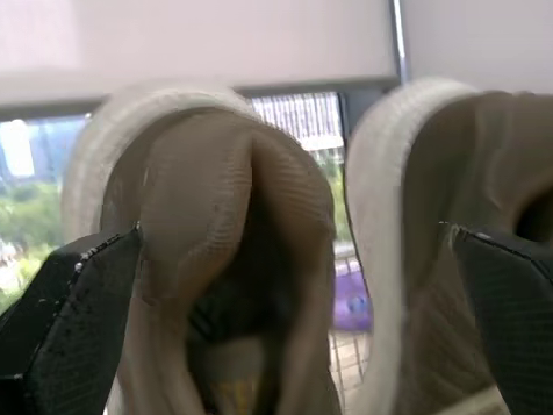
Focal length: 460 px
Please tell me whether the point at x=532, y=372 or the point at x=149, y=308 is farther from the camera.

point at x=149, y=308

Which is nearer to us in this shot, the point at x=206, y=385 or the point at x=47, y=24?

point at x=206, y=385

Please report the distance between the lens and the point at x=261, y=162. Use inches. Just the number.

3.7

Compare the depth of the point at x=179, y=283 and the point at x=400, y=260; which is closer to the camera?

point at x=179, y=283

